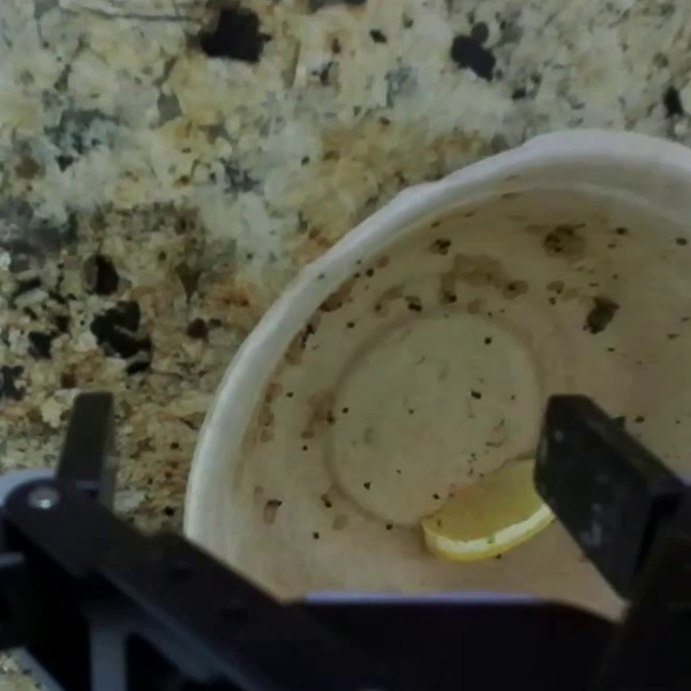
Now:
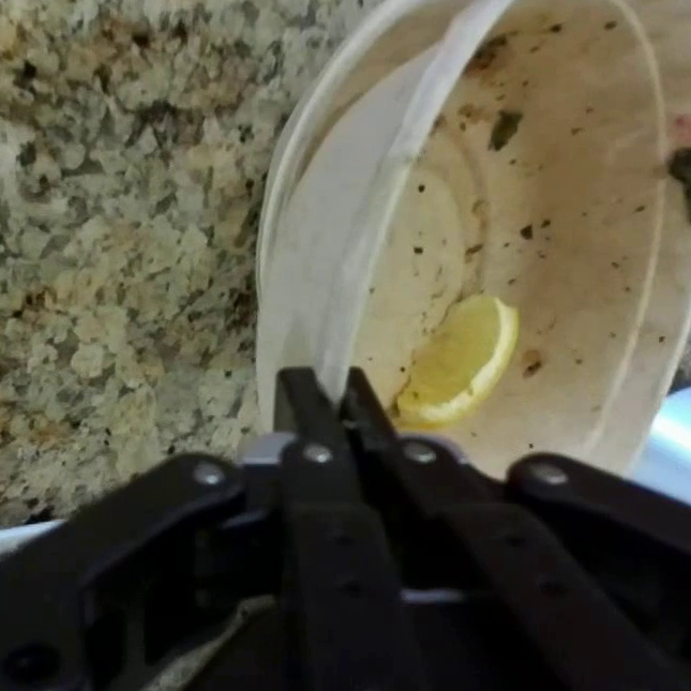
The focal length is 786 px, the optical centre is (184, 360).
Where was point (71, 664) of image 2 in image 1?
on the gripper
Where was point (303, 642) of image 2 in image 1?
on the gripper
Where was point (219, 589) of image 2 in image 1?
on the gripper
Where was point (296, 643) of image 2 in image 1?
on the gripper
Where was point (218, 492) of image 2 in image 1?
on the gripper
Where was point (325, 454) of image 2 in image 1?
on the gripper
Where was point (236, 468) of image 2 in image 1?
on the gripper
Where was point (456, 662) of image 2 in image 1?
on the gripper
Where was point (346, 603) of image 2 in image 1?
on the gripper
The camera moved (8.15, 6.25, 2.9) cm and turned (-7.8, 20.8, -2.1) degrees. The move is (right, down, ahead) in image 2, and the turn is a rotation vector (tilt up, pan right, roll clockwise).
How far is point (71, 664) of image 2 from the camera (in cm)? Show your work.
In image 1: it moves with the camera, so can't triangulate
Depth by eye ≈ 8.7 cm
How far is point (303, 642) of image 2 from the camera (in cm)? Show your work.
In image 1: it moves with the camera, so can't triangulate
Depth by eye ≈ 7.8 cm
